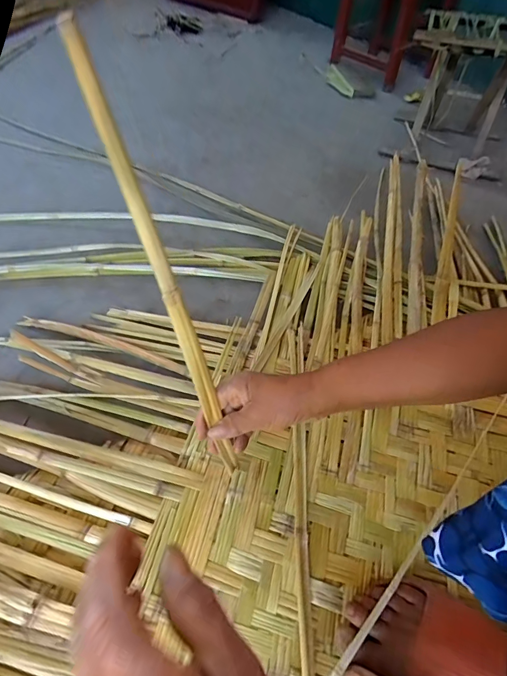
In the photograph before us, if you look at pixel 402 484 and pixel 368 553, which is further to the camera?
pixel 402 484

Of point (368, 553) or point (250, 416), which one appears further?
point (368, 553)

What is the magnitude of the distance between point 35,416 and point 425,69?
1.736 metres

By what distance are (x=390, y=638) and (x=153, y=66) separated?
5.919ft

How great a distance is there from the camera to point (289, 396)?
365 millimetres

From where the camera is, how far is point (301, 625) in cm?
38.0

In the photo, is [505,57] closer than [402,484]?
No

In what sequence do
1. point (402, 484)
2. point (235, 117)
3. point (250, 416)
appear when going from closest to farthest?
1. point (250, 416)
2. point (402, 484)
3. point (235, 117)

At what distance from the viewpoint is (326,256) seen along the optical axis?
26.70 inches

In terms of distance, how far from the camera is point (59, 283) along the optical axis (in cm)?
70.1

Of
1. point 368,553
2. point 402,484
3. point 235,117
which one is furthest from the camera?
point 235,117

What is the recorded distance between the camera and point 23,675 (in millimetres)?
349

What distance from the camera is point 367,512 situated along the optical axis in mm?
459

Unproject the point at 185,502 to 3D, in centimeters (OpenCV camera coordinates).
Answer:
(-7.8, 18.9, 44.2)

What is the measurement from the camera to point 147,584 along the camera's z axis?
39.0 cm

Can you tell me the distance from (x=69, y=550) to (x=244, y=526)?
187 mm

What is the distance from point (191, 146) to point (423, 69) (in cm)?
104.6

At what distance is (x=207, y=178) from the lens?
3.401 feet

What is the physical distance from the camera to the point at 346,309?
24.79 inches

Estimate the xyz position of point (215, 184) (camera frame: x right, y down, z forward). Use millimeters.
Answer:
(-103, -412, 1033)

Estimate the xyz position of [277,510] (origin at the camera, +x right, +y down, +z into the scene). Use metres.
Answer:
(0.027, 0.200, 0.449)

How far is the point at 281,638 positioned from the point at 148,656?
0.298 meters

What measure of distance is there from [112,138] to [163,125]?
1056 millimetres
